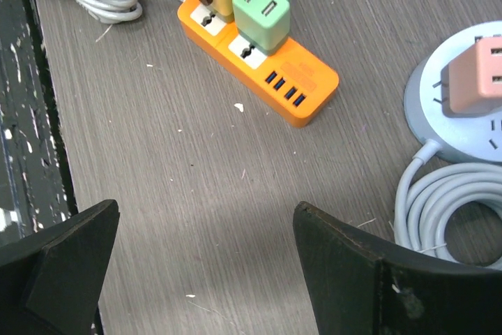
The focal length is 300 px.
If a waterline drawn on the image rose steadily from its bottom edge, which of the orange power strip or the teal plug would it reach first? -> the orange power strip
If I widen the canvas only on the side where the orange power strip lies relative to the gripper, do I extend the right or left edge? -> right
